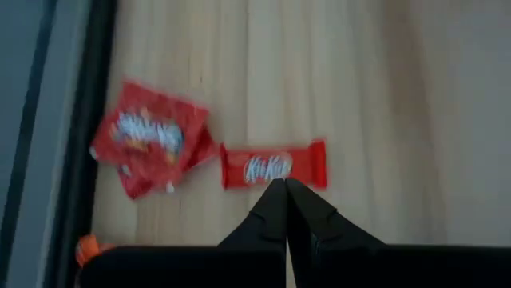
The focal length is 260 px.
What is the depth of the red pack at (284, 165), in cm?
20.4
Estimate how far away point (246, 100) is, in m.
0.220
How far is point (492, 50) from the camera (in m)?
0.204
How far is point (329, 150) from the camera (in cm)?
20.3
